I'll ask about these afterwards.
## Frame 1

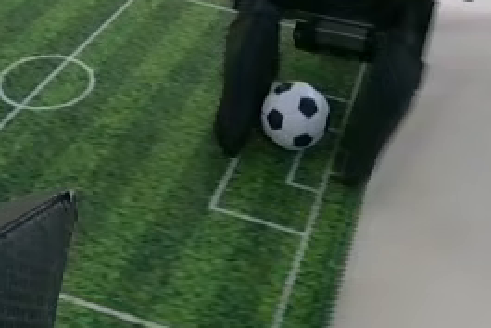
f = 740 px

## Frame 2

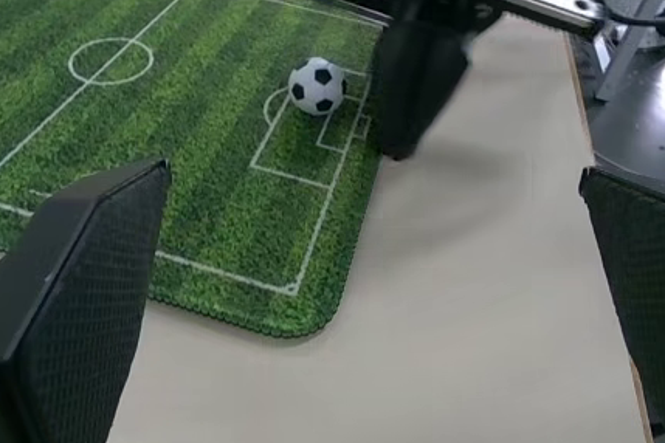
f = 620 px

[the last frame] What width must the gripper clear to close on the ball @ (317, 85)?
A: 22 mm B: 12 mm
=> A
